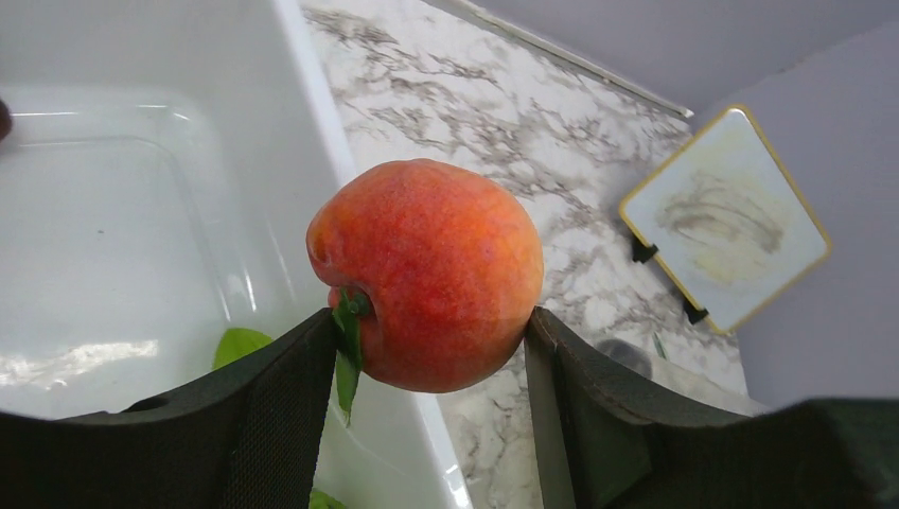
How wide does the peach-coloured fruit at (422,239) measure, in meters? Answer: Just about 0.051 meters.
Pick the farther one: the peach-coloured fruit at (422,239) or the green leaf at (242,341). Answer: The more distant is the green leaf.
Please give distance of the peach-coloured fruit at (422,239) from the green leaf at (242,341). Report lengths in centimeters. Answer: About 23.9 centimeters, straight-line.
